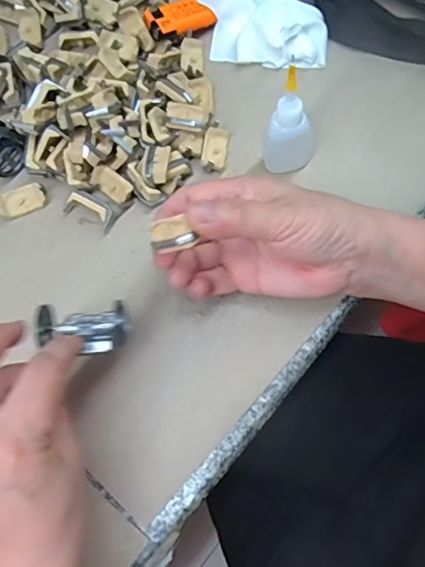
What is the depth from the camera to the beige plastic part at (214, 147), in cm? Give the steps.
Edge pixels: (218, 127), (211, 171)
True size parallel to the image plane ≈ 3.3 cm
Apparent size = sqrt((218 - 211)^2 + (171 - 127)^2) = 45 px
Focal length ≈ 500 px
Depth = focal length * true size / apparent size = 500 * 3.3 / 45 = 36.7 cm
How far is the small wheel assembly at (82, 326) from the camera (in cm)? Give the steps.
Edge pixels: (35, 332), (129, 328)
True size parallel to the image plane ≈ 5.5 cm
Apparent size = sqrt((129 - 35)^2 + (332 - 328)^2) = 94 px
Depth = focal length * true size / apparent size = 500 * 5.5 / 94 = 29.3 cm
